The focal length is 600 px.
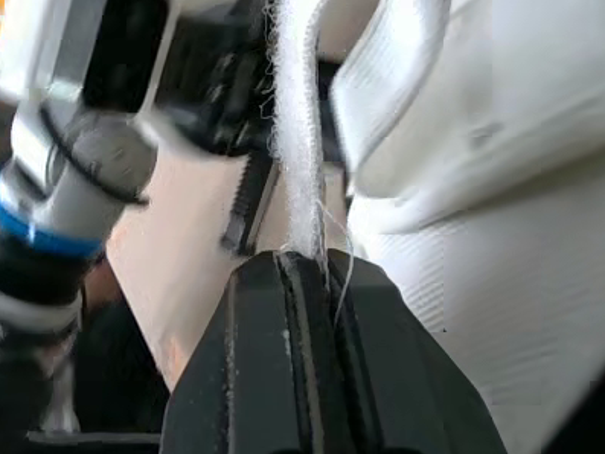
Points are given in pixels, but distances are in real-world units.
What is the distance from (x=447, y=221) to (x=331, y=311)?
7.1cm

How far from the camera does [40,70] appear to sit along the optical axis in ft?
0.516

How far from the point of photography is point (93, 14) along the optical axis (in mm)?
156

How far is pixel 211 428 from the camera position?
6.1 cm

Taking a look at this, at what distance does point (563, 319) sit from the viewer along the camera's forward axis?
11.1cm

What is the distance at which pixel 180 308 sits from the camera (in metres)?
0.372

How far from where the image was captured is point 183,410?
6.3 cm

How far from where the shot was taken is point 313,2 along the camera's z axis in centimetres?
8.6

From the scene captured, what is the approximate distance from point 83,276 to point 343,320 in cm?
25.2

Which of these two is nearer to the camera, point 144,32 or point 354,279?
point 354,279

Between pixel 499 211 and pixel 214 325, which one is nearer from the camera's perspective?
pixel 214 325

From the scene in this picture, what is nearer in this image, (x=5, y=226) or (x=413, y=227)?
(x=413, y=227)

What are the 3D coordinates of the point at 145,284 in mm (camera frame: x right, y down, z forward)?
(-117, 42, 435)

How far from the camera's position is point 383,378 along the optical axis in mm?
64

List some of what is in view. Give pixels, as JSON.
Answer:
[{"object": "white fuzzy strap", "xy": [349, 73]}]

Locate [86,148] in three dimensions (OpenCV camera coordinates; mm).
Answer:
(-95, -34, 254)

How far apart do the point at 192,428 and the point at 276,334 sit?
1.4 centimetres
